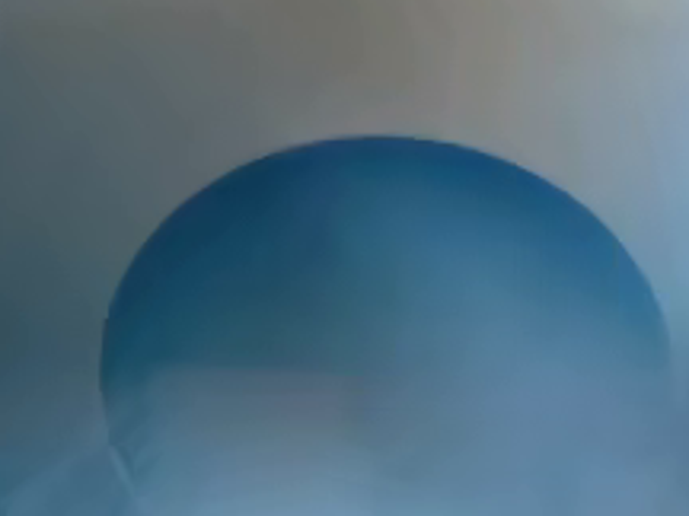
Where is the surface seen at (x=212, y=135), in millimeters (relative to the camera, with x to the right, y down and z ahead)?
(-8, -8, 67)

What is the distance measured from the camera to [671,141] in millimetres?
65

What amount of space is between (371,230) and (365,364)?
0.44 inches

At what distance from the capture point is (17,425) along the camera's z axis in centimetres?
8.0

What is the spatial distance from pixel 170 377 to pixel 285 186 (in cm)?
1.8

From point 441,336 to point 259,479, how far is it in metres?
0.019

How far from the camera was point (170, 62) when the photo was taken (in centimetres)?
6.5

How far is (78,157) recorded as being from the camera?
0.069 metres

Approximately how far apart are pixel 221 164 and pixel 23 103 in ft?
0.043

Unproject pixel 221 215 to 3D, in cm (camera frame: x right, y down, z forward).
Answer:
(-0.8, -0.3, 7.0)

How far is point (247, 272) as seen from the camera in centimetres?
7.2

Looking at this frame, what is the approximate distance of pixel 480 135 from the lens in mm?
66

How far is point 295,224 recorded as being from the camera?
7.0cm

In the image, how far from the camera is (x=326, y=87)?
0.065 metres

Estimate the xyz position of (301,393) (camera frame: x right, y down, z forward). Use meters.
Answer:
(-0.003, 0.010, 0.077)

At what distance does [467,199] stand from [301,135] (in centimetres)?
1.2

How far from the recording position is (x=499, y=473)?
80mm
